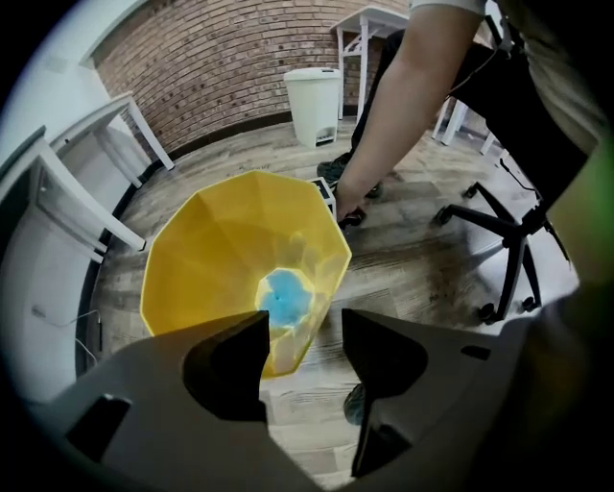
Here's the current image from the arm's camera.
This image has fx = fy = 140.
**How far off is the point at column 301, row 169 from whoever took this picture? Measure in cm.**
I'd estimate 65.0 cm.

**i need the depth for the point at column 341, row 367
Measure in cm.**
Around 28.1 cm.

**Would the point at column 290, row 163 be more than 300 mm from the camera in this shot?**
yes

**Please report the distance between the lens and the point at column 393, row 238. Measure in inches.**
That's 17.0 in.

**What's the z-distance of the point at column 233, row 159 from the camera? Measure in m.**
Somewhere near 0.781 m.

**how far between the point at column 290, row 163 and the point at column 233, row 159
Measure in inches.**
Close to 15.9 in.

